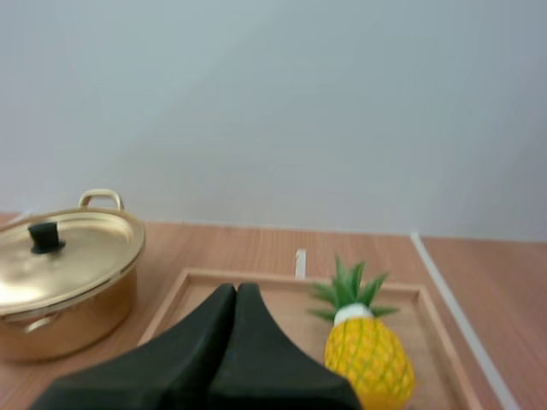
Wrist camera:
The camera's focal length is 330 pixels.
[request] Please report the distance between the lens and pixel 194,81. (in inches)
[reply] About 16.4 in
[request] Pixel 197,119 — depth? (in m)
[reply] About 0.440 m
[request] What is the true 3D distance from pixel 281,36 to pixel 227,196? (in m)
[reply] About 0.227 m
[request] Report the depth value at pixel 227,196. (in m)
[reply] About 0.492 m
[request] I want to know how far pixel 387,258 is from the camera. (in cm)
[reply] About 43.4 cm
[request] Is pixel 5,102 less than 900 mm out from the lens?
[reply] Yep
